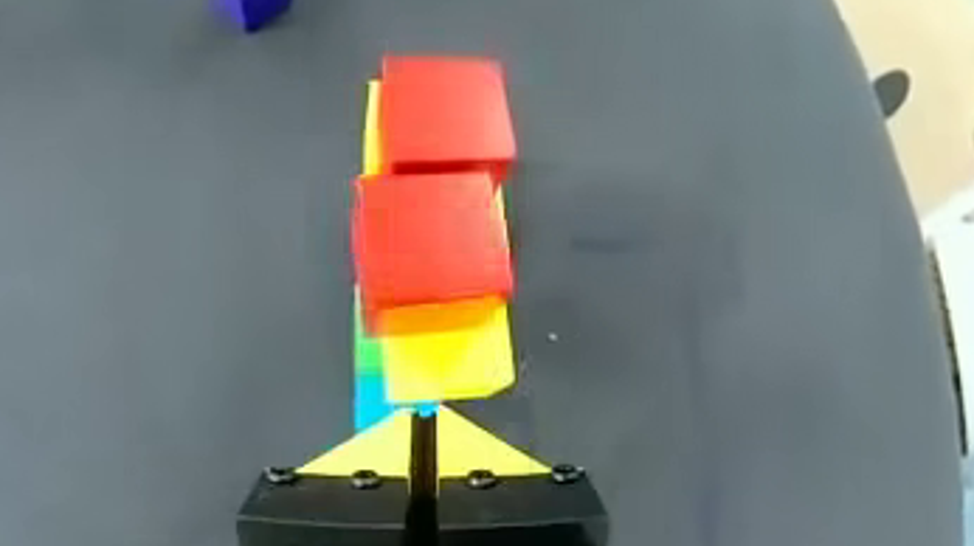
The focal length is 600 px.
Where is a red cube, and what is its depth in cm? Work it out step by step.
Position in the image: (443, 108)
Opposite edges: (381, 121), (510, 121)
Span in pixels = 510 − 381 = 129 px
Real span ≈ 3.0 cm
Distance from the camera = focal length × real span / span in pixels = 600 × 3.0 / 129 = 14.0 cm
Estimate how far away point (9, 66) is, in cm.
25.6
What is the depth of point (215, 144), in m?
0.26
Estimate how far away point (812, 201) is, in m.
0.30
